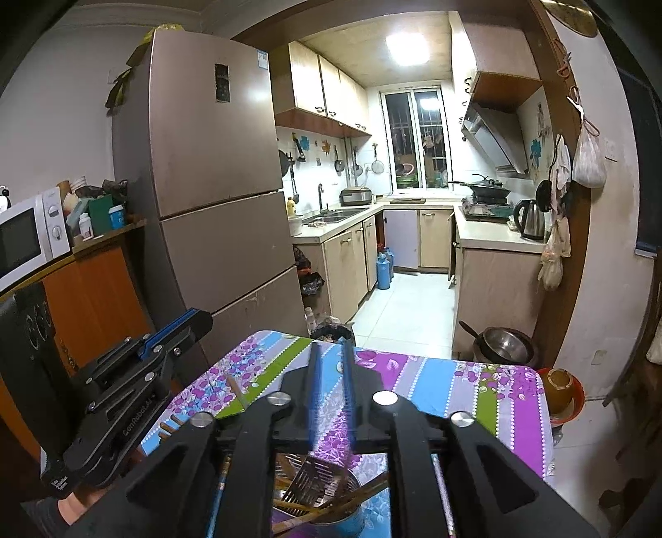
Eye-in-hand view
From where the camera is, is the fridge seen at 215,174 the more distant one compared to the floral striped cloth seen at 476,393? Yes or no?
Yes
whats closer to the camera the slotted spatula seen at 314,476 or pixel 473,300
The slotted spatula seen at 314,476
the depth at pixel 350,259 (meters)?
1.916 meters
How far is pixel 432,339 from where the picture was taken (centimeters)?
168.4 centimeters
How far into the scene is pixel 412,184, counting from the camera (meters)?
2.954 meters
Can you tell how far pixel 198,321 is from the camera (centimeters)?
16.1 centimeters
